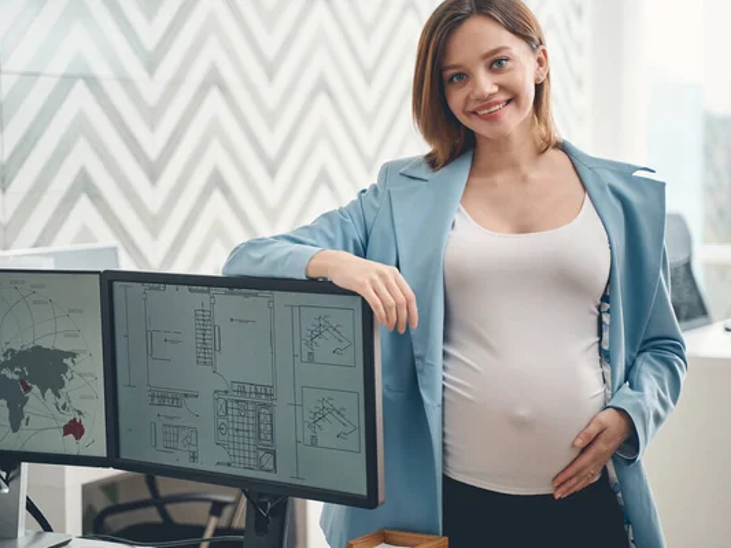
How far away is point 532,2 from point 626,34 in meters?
0.61

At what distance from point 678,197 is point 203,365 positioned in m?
3.93

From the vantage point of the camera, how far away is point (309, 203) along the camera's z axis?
342 cm

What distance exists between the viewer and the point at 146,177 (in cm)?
288

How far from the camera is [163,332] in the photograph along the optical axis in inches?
55.1

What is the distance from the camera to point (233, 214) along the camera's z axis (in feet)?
10.4

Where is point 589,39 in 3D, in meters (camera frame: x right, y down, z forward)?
(1.08, -1.13, 5.02)

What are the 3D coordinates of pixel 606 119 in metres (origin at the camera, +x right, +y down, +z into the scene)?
(1.16, -0.74, 5.00)

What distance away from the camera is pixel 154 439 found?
143 cm

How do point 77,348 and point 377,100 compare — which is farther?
point 377,100

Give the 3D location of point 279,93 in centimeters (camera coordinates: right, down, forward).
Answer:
(-27, -57, 327)

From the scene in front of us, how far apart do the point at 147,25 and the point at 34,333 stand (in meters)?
1.58

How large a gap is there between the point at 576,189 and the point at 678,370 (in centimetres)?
32

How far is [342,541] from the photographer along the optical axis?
1.56m

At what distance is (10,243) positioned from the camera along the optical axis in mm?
2553

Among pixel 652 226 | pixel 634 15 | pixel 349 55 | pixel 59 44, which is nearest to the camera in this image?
pixel 652 226

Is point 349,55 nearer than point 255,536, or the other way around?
point 255,536

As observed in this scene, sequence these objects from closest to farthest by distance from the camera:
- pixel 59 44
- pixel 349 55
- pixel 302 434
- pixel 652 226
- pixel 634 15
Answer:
1. pixel 302 434
2. pixel 652 226
3. pixel 59 44
4. pixel 349 55
5. pixel 634 15

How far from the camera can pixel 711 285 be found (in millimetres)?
4822

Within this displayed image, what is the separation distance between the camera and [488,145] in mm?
1642

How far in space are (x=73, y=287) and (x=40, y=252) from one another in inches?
42.0

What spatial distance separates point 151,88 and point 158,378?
1.64m

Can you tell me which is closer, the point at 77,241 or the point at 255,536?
the point at 255,536
